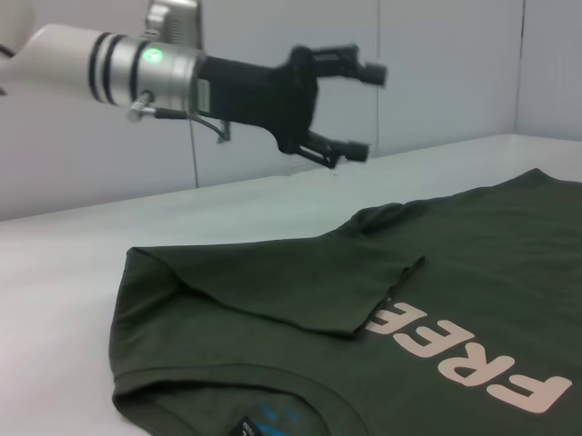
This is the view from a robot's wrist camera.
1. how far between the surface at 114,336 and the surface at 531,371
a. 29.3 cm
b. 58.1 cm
a
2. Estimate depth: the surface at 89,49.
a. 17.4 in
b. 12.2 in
a
